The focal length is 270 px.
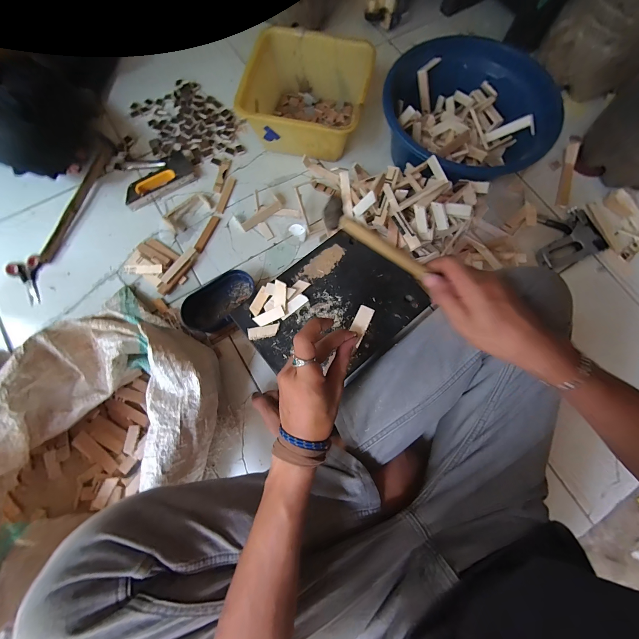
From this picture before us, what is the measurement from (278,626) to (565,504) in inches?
22.55

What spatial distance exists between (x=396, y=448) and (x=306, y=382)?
0.239 m

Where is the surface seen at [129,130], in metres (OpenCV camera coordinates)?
(-0.479, -0.478, 0.693)

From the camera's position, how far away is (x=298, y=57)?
652 mm

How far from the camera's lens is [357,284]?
46.5 cm

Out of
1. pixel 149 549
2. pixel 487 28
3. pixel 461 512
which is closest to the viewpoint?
pixel 149 549

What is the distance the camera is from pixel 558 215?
63.7cm

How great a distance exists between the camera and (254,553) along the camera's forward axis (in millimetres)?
263

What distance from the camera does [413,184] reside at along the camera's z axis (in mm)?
505

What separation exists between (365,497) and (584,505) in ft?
1.487

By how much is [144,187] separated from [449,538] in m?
0.869

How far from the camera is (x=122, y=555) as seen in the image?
0.250m

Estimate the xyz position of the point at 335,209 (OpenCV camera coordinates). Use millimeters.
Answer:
(19, -128, 319)

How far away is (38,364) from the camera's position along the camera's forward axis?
0.408 meters

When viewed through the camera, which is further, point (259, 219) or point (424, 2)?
point (424, 2)

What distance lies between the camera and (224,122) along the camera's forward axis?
0.691 m

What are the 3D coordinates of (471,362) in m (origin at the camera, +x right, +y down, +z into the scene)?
(0.216, 0.061, 0.388)

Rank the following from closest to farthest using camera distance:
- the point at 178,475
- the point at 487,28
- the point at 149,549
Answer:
the point at 149,549 → the point at 178,475 → the point at 487,28

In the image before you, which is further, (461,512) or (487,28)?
(487,28)

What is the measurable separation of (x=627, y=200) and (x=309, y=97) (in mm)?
795

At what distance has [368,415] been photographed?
433 mm

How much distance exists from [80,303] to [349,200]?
0.623 metres

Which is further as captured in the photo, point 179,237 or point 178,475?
point 179,237
